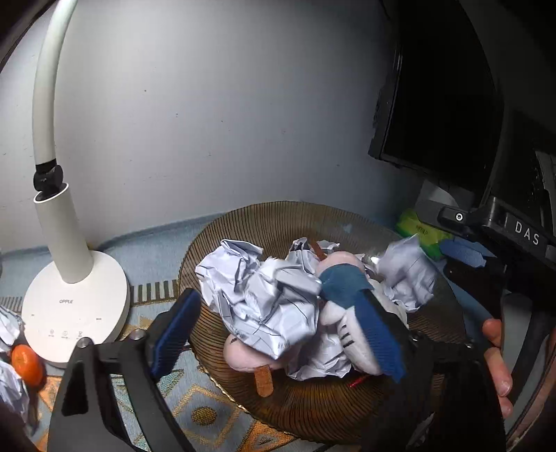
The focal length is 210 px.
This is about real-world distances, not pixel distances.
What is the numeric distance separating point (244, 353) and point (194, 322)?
1.67 inches

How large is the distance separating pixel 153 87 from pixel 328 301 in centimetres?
26.9

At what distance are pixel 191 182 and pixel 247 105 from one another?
12.1 cm

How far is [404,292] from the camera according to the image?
7.00 inches

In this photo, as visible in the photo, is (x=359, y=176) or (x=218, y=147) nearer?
(x=218, y=147)

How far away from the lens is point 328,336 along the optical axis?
5.30 inches

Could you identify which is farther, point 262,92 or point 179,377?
point 262,92

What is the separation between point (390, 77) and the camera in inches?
7.18

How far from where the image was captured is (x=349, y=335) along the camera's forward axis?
10.7 cm

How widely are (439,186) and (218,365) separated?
0.540 metres

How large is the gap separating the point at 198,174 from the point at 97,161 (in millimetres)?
136

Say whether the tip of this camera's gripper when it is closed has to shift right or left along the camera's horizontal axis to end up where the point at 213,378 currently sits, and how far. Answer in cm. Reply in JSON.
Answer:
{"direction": "left", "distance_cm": 3.2}

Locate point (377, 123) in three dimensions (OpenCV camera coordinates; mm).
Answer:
(129, -137, 222)

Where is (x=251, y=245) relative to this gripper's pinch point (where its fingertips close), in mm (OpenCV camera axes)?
(-19, -24, 34)

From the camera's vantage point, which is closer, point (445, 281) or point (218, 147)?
point (445, 281)

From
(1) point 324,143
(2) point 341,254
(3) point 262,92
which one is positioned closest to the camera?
(2) point 341,254

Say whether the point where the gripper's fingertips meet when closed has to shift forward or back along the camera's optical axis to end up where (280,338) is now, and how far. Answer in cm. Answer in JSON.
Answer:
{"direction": "back", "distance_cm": 2.4}

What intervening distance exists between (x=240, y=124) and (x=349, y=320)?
24.3cm

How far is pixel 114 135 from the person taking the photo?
17.3 cm

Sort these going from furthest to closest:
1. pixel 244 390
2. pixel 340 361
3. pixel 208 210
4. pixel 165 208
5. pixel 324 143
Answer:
pixel 324 143 > pixel 208 210 > pixel 165 208 > pixel 340 361 > pixel 244 390

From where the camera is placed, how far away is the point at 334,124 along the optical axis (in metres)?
0.298

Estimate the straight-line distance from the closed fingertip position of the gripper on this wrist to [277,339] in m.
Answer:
0.034

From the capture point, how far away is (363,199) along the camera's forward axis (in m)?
0.427

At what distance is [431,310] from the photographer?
0.173 metres

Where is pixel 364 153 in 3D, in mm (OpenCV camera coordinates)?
(166, -147, 359)

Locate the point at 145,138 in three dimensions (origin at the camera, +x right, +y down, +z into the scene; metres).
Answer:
(-0.150, -0.108, 0.195)

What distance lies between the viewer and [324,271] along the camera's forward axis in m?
0.143
